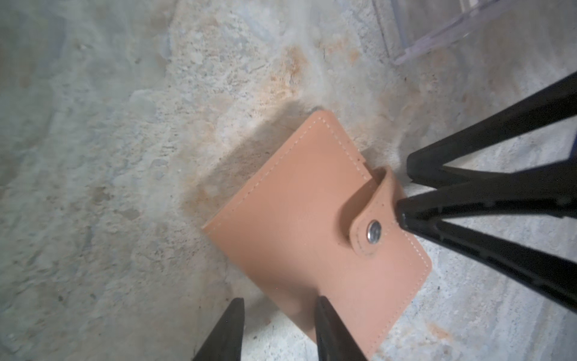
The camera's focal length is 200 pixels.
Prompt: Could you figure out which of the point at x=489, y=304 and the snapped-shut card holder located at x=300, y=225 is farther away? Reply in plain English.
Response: That's the point at x=489, y=304.

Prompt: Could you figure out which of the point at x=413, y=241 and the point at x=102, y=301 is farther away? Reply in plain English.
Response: That's the point at x=413, y=241.

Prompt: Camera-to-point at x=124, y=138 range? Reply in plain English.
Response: Maybe 8.3 cm.

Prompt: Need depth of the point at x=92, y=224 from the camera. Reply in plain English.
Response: 8.1 cm.

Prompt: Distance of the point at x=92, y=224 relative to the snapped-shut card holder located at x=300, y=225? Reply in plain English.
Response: Roughly 8.6 cm in a straight line.

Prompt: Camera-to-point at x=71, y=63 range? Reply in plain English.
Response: I'd estimate 7.6 cm.

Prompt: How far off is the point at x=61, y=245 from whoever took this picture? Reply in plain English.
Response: It's 7.9 cm away.

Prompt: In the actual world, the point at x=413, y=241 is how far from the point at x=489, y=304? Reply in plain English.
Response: About 10.6 cm apart.

